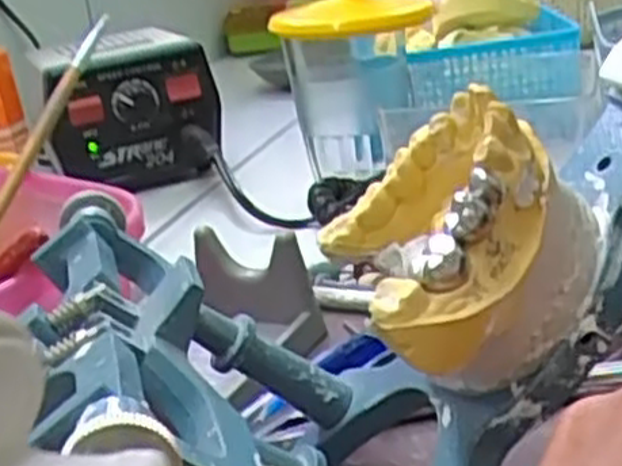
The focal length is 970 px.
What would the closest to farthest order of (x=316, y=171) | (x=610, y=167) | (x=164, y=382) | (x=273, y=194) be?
(x=164, y=382) → (x=610, y=167) → (x=316, y=171) → (x=273, y=194)

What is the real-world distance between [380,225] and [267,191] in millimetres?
378

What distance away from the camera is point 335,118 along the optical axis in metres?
0.528

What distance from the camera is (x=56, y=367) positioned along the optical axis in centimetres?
19.7

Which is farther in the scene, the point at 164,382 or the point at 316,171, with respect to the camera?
the point at 316,171

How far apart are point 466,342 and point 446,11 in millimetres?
429

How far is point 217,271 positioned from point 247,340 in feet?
0.376

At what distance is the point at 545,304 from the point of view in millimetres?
206

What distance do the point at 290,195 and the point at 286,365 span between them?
0.326 meters

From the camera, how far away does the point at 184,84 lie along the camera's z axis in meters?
0.573

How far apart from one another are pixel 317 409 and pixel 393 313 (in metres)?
0.081

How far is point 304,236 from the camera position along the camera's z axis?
0.488 meters

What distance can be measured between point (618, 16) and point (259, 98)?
432 mm

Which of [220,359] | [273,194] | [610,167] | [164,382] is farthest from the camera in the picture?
[273,194]

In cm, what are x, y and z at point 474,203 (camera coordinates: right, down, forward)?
(3.3, -0.6, 19.8)

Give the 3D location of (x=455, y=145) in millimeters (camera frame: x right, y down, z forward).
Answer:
(34, -21, 229)

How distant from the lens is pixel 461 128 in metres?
0.227

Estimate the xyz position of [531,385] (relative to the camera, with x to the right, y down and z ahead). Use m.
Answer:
(0.048, 0.033, 0.212)

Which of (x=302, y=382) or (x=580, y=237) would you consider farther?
(x=302, y=382)

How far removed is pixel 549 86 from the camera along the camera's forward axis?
54.2 cm

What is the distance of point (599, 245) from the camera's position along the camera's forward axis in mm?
214

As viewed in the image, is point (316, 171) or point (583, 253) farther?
point (316, 171)

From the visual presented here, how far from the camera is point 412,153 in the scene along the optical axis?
233 millimetres
